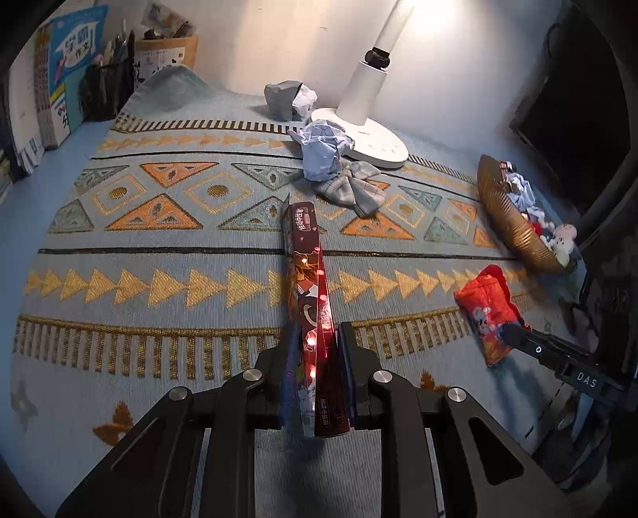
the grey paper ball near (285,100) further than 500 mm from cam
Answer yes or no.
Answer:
no
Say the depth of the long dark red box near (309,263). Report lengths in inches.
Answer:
Roughly 6.0 in.
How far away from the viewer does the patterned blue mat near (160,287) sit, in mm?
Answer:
It's 137 mm away.
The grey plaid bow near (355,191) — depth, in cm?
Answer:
Looks like 22.9 cm.
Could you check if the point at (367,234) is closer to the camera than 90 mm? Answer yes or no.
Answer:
no
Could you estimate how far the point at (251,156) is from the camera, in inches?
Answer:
The camera is 9.3 in from the point at (251,156).
